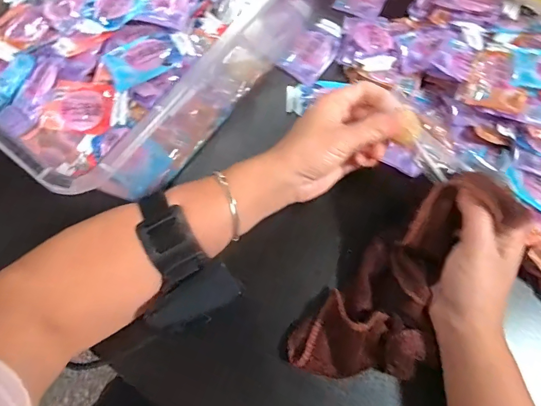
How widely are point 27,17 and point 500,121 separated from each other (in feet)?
1.479

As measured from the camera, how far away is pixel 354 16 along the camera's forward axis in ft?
1.326

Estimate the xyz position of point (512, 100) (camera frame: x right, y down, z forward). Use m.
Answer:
(0.211, -0.090, 0.340)

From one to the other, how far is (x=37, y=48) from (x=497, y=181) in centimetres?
40.8

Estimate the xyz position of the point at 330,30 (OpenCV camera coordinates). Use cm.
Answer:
(6.3, -18.0, 39.9)

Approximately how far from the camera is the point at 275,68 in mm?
383

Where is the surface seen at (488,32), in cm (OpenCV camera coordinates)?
(21.5, -16.7, 37.8)

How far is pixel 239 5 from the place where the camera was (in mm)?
382

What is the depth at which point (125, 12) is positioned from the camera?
1.167ft

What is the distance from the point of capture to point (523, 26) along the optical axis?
1.247ft

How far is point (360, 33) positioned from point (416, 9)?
0.076m

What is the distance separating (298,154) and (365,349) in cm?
15.8

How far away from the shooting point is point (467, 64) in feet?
1.170

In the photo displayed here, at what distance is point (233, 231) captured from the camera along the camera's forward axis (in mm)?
315

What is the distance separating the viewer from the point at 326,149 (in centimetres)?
30.1

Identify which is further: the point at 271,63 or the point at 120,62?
the point at 271,63

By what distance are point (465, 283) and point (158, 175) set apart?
25.3cm

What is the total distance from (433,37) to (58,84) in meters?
0.357

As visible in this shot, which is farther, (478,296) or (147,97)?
(147,97)

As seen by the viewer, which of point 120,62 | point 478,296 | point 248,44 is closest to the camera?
point 478,296

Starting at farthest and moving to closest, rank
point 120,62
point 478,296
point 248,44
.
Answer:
point 248,44 > point 120,62 > point 478,296

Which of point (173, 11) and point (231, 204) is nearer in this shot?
point (231, 204)

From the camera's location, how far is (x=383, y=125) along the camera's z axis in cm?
29.5
